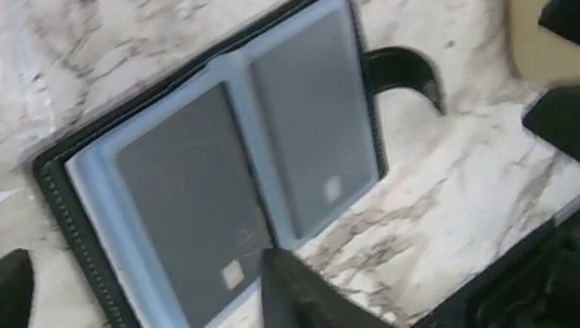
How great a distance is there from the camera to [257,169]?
0.256 m

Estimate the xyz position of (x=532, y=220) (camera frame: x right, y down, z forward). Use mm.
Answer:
(161, 39, 467)

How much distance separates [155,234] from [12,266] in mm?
105

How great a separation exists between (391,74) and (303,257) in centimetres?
9.4

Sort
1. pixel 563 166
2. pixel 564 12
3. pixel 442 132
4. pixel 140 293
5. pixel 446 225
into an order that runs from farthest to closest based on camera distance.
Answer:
pixel 563 166 > pixel 446 225 > pixel 442 132 > pixel 140 293 > pixel 564 12

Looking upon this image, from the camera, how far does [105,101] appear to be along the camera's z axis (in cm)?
21.3

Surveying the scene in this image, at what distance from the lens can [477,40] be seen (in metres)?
0.368

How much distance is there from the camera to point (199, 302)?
24.6 cm

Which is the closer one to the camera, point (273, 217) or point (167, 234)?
point (167, 234)

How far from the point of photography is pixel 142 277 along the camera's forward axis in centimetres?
22.5

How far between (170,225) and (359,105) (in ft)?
0.356

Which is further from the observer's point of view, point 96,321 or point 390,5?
point 390,5

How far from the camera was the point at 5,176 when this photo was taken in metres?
0.193

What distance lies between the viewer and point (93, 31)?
205 millimetres

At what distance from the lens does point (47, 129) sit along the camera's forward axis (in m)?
0.200

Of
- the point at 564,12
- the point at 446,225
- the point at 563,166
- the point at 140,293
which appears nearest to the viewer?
the point at 564,12

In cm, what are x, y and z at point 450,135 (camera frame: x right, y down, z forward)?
(8.5, -1.5, 37.2)

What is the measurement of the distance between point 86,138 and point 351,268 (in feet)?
0.574

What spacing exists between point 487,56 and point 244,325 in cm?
20.4

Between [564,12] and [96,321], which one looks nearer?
[564,12]

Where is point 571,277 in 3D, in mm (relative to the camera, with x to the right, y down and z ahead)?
(186, 77, 467)

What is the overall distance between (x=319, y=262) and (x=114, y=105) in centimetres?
14.2

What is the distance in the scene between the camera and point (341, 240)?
12.80 inches
